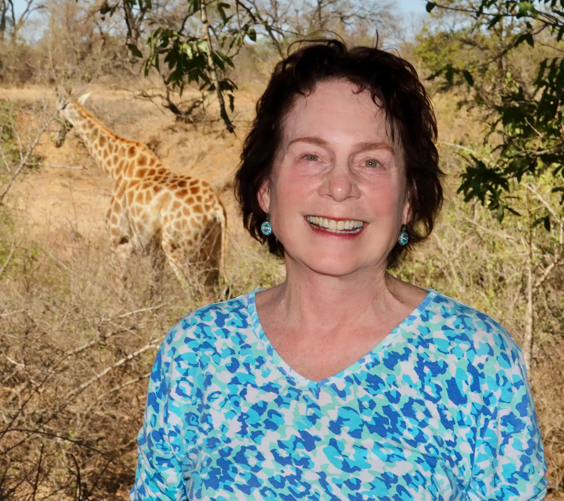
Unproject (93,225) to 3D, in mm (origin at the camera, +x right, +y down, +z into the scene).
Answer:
(-1937, -261, 7336)

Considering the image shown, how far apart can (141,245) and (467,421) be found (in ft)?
17.4

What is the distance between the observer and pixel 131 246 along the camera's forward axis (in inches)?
243

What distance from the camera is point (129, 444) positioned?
3881mm

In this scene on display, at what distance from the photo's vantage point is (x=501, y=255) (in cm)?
488

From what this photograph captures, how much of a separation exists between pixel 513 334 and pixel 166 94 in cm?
886

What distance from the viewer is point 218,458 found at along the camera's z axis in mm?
1301

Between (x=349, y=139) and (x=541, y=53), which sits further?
(x=541, y=53)

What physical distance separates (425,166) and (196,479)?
77 cm

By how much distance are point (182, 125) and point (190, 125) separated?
0.45ft

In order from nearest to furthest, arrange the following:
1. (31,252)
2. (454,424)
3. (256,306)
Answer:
(454,424), (256,306), (31,252)

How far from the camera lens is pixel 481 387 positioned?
1.25 metres

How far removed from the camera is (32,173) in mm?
7762

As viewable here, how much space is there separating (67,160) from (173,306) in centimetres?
778

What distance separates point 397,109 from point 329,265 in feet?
1.13

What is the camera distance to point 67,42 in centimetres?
1529

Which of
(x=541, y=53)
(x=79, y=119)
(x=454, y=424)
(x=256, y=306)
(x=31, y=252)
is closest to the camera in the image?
(x=454, y=424)

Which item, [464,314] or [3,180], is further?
[3,180]

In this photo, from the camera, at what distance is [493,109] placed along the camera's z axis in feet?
26.1

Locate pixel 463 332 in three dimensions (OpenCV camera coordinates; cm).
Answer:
(33, 15, 131)

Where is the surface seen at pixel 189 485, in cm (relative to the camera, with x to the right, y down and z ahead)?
(-17, 44, 134)

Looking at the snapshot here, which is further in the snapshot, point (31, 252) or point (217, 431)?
point (31, 252)

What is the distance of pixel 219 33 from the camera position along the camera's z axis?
355 cm
